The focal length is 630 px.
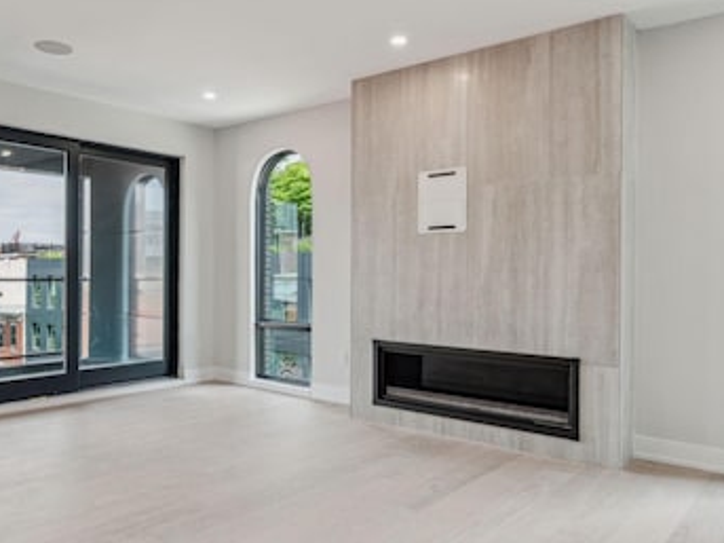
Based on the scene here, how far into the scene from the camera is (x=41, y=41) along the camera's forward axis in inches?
166

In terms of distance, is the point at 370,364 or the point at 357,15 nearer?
the point at 357,15

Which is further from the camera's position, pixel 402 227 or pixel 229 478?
pixel 402 227

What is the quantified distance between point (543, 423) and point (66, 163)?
4.57m

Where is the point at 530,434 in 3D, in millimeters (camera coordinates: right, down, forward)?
(1105, 1070, 4231)

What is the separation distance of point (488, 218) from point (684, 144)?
4.16 ft

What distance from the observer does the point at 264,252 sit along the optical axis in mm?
6608

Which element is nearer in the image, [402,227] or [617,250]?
[617,250]

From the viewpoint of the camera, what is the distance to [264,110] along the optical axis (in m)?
6.14

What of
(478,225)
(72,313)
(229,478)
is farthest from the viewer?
(72,313)

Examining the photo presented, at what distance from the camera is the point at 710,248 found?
12.9ft

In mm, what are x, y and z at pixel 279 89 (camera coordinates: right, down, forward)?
(-717, -1569, 5425)

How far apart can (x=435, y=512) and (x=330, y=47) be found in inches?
121

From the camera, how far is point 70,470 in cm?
367

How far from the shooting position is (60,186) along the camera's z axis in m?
5.61

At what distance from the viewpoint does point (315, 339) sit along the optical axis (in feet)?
19.5

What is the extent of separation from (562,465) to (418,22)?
2.90 meters

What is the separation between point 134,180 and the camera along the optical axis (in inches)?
248

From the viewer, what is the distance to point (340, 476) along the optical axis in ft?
12.0

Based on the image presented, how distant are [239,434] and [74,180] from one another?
2.87 metres

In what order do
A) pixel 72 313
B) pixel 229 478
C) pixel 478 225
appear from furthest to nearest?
1. pixel 72 313
2. pixel 478 225
3. pixel 229 478

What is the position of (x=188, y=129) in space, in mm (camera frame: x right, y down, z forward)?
(-1843, -1501, 6618)

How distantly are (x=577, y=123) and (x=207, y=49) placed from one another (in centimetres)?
254
